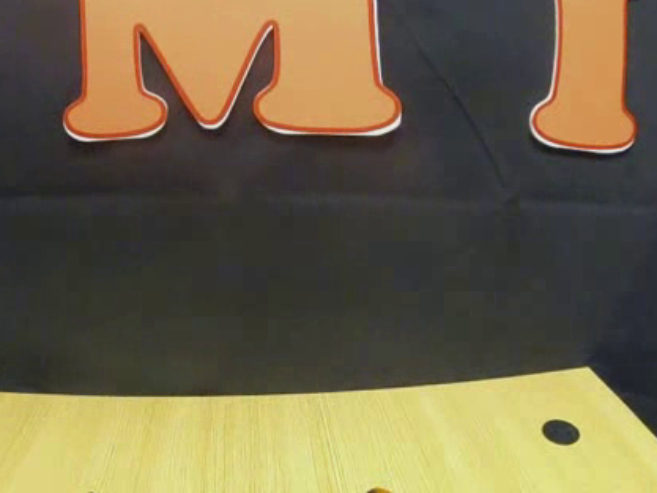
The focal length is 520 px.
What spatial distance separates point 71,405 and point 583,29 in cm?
83.0

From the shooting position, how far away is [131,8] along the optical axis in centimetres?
43.0

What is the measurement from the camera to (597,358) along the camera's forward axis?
71.0 centimetres

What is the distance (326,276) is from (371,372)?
17.2cm

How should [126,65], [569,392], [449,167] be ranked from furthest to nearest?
1. [569,392]
2. [449,167]
3. [126,65]

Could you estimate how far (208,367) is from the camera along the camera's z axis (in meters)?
0.615

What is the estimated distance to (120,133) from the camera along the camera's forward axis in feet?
1.596

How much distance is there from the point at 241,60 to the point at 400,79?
0.520 ft

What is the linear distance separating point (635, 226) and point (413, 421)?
1.375 ft

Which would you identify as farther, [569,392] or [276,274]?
[569,392]

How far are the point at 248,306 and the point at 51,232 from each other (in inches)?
10.04

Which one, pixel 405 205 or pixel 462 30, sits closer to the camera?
pixel 462 30

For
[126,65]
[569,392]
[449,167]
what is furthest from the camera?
[569,392]

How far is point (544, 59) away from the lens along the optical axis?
48.6cm

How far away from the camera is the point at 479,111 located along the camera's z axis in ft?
1.668

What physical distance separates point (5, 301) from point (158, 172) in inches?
11.72

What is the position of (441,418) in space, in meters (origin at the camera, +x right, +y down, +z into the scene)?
(0.149, 0.235, 0.587)

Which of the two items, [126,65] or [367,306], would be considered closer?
[126,65]

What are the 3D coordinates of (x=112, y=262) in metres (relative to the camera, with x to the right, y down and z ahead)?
(-0.247, 0.018, 0.545)

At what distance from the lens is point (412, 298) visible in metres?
0.600

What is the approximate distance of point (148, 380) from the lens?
24.30 inches

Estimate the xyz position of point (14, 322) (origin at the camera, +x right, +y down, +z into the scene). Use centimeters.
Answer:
(-41.1, 10.9, 56.9)

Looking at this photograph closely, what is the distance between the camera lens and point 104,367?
1.983 ft
